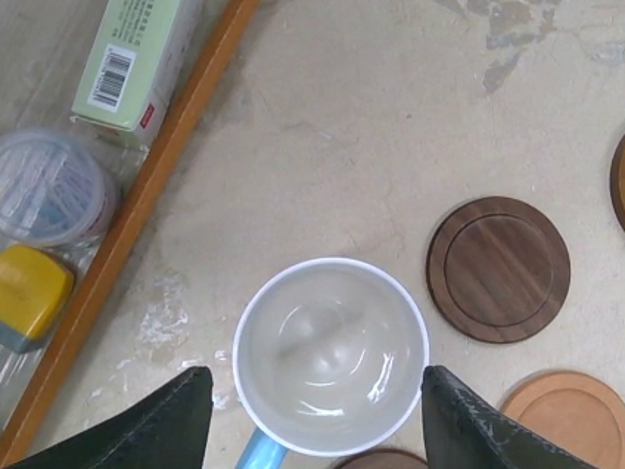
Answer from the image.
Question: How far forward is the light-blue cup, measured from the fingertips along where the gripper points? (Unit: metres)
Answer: 0.112m

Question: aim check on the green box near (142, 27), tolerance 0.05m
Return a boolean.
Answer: false

